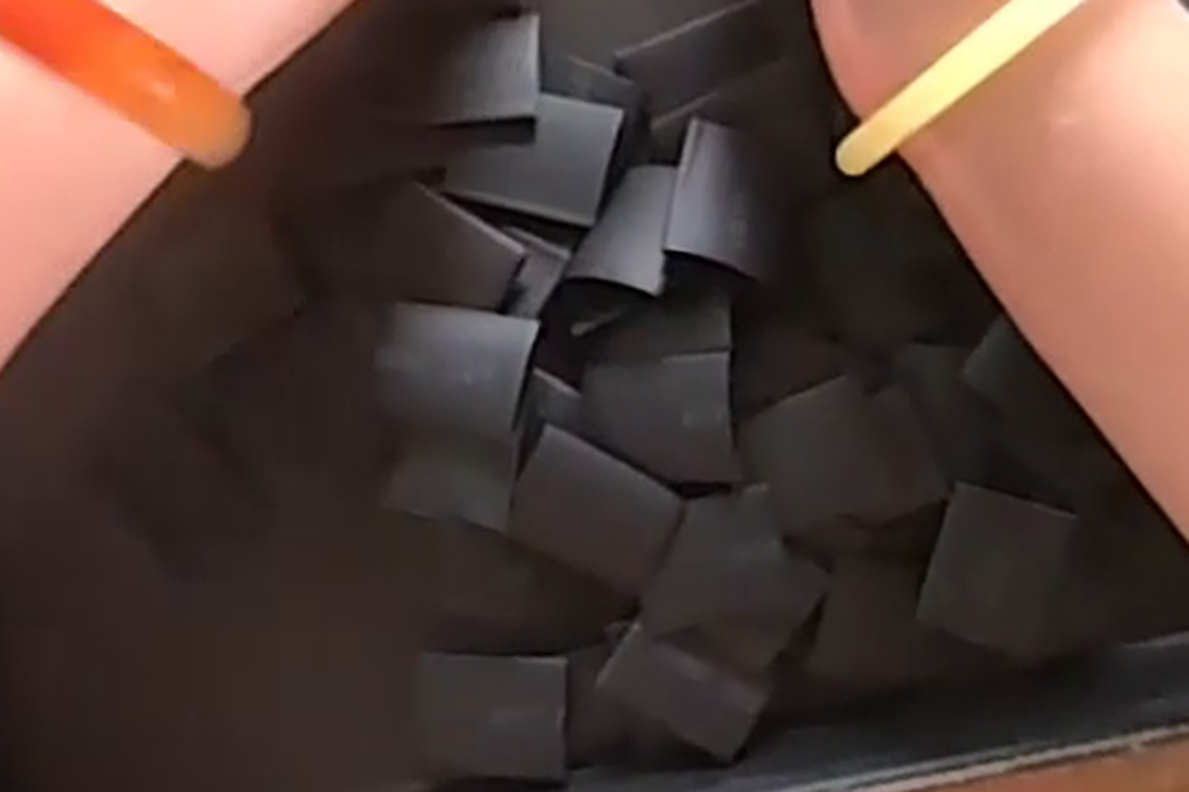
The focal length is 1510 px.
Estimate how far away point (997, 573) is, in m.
0.308
